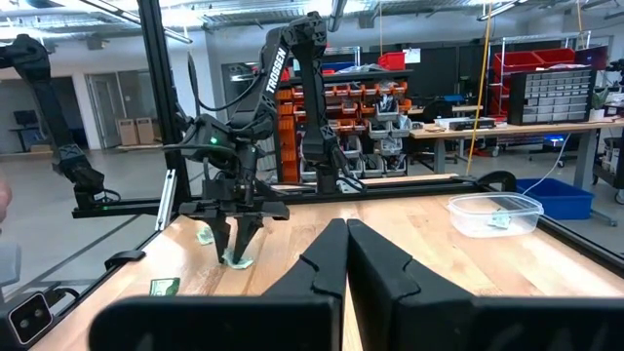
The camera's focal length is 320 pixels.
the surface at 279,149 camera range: 275 centimetres
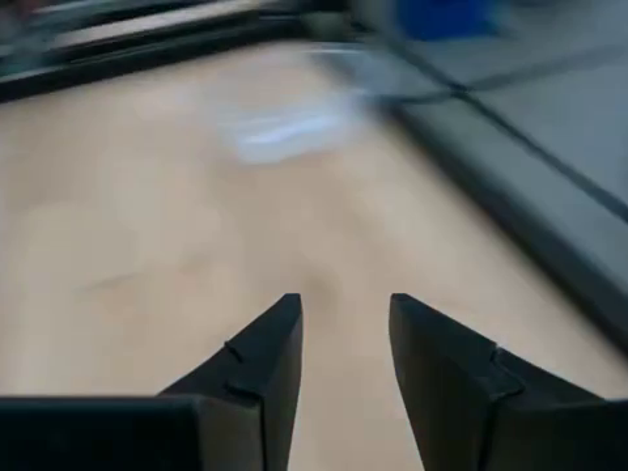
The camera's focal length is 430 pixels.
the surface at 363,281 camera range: 25 centimetres
